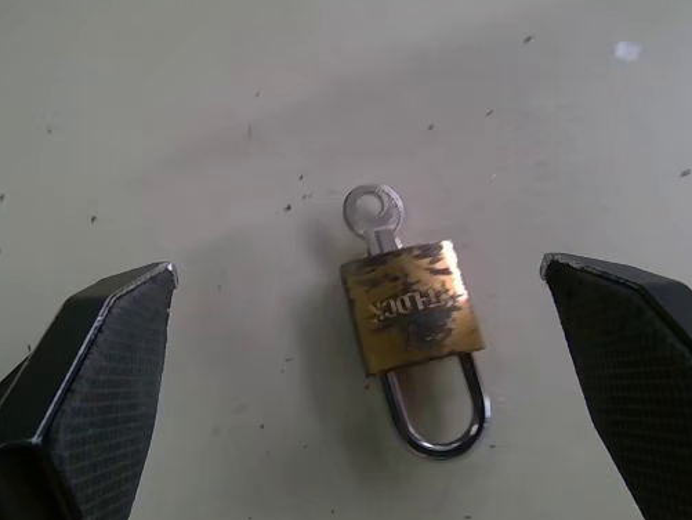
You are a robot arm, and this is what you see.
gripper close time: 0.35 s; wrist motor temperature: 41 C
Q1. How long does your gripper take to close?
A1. 0.35 s

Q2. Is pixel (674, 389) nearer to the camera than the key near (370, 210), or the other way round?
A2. Pixel (674, 389).

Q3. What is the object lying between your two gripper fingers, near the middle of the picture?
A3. It is a worn, brass-coloured padlock with a key in it.

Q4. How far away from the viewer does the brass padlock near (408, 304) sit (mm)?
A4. 110 mm.

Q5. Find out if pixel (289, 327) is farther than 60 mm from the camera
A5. Yep.

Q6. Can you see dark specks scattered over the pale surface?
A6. Yes, there are small dark specks scattered over it.

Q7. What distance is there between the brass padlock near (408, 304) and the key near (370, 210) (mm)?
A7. 28 mm.

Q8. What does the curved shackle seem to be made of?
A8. Shiny, silvery metal

